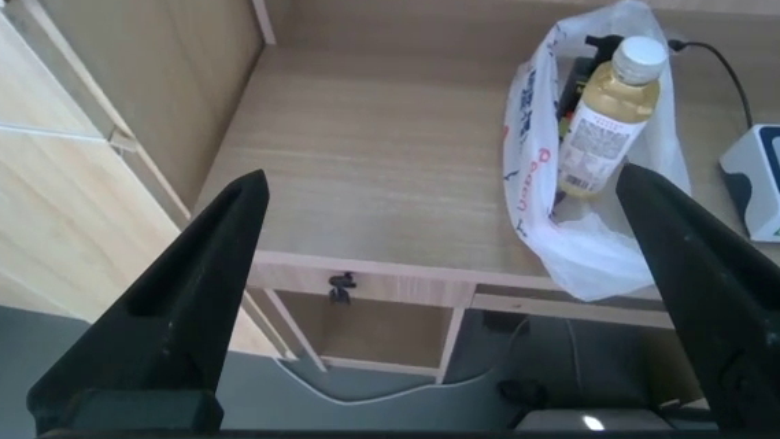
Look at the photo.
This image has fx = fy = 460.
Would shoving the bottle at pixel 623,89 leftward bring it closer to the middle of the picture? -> yes
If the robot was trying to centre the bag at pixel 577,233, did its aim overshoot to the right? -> no
